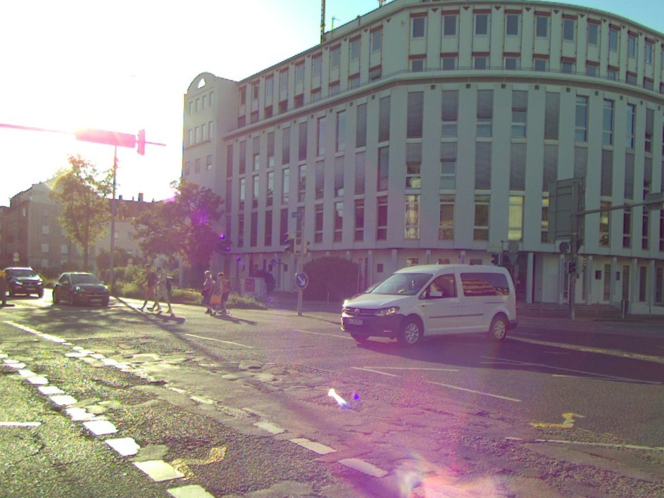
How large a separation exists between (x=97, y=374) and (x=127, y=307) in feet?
47.4

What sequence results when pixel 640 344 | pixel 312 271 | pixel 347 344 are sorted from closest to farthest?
pixel 347 344, pixel 640 344, pixel 312 271

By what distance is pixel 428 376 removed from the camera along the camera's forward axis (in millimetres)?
8556

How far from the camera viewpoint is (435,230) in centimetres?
4417

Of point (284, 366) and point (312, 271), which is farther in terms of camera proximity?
point (312, 271)

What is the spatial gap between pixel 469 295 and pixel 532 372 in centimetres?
505

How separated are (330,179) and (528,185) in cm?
1506

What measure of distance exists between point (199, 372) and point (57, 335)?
17.4ft

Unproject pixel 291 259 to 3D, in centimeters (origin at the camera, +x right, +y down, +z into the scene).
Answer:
(-380, 95, 5322)

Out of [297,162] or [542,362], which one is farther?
[297,162]

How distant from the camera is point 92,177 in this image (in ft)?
139

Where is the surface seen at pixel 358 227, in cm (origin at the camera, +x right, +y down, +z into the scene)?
(204, -167, 4857)

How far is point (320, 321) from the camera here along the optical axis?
17.5 m

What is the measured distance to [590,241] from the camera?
46.0 m

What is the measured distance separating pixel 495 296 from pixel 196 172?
53414mm

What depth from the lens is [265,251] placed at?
57.8 metres

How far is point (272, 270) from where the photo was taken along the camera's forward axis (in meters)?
54.9

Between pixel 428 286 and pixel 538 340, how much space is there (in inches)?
116

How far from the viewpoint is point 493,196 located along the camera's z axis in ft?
145

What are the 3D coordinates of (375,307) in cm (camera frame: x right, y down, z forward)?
(94, 126, 1333)

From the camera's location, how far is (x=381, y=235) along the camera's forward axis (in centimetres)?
4512

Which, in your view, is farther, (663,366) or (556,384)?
(663,366)

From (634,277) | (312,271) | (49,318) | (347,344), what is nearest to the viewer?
(347,344)
